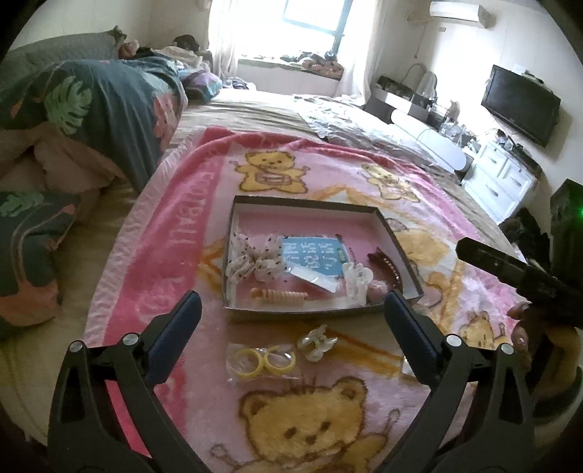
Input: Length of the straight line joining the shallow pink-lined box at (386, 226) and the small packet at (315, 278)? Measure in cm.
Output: 21.0 centimeters
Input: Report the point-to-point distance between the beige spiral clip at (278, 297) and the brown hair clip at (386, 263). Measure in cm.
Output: 19.6 centimeters
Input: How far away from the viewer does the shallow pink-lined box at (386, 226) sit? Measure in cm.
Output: 42.8 centimeters
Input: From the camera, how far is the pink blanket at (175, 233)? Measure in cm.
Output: 35.1 centimeters
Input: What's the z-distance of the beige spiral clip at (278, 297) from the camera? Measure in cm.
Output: 28.8 centimeters
